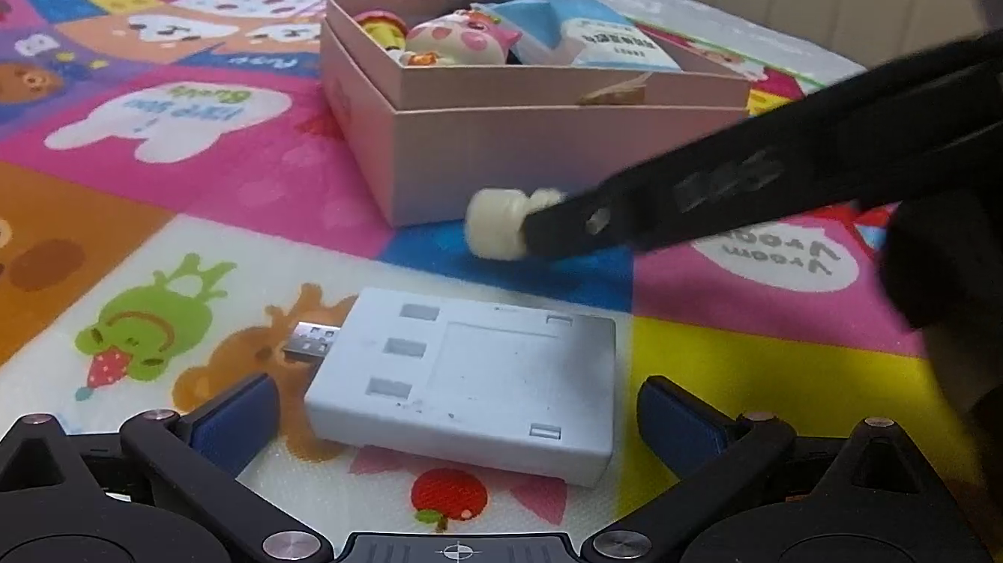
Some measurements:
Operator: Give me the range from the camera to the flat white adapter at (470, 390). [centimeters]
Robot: approx. 13.3 centimeters
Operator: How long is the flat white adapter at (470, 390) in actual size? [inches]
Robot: approx. 2.9 inches
